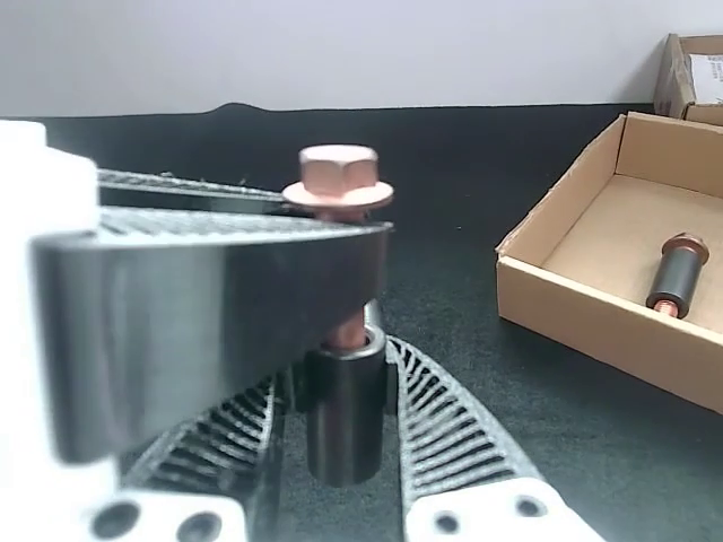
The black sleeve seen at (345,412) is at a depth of 4.8 inches.
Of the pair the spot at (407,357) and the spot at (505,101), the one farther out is the spot at (505,101).
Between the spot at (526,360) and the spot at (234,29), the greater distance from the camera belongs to the spot at (234,29).
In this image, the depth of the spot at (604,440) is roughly 8.4 inches.
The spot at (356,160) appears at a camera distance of 3.9 inches.
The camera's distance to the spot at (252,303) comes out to 2.8 inches.
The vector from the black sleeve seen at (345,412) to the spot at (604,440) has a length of 5.8 inches.
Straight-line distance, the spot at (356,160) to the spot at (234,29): 15.5 inches.
